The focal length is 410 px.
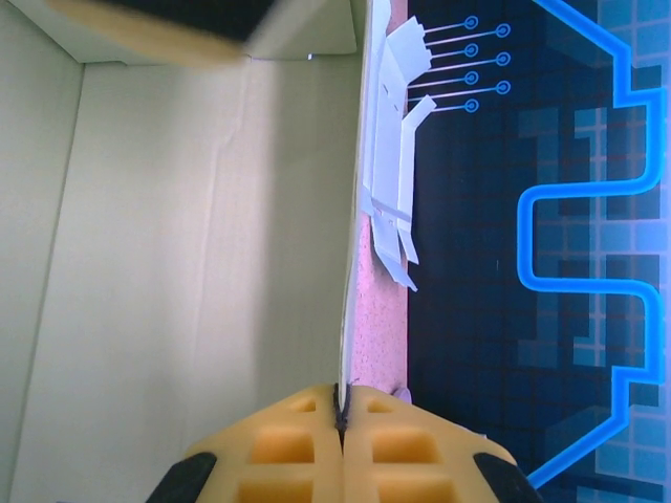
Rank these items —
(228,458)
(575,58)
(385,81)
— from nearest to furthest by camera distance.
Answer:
(228,458) < (385,81) < (575,58)

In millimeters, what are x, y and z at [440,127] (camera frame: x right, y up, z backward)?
(141, 174, -556)

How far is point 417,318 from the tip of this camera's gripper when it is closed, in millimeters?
494

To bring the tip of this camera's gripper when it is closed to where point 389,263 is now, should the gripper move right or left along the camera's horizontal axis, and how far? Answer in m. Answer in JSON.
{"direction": "right", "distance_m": 0.054}

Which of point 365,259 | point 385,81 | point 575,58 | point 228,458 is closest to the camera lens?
point 228,458

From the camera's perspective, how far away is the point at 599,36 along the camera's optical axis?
48.3cm

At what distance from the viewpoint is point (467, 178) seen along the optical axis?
1.784 feet

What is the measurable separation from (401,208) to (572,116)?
23.4 centimetres

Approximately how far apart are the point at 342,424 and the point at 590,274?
0.518 m

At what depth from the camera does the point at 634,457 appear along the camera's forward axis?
477mm

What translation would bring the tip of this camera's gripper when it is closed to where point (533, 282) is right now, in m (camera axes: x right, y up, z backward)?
(0.246, 0.001, -0.422)

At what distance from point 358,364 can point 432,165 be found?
30.4 centimetres

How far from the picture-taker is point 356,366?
1.282 ft

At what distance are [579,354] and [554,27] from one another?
40.3 centimetres

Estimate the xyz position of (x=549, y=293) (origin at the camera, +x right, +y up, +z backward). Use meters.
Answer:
(0.265, -0.048, -0.508)

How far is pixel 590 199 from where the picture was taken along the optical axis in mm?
489

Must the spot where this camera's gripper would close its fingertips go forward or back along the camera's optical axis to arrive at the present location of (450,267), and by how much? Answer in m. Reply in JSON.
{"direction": "forward", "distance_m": 0.461}

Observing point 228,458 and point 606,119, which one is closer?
point 228,458

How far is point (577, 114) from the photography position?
19.39 inches

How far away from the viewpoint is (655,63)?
463 mm

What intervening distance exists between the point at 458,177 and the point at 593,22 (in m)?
0.235

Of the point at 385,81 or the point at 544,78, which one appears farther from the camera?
the point at 544,78

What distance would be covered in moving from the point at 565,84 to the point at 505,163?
0.115 meters

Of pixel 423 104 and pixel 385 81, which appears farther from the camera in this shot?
pixel 423 104

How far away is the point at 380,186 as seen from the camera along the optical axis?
0.449m

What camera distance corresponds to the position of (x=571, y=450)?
1.645ft

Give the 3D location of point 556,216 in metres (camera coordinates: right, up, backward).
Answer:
(0.271, 0.049, -0.504)
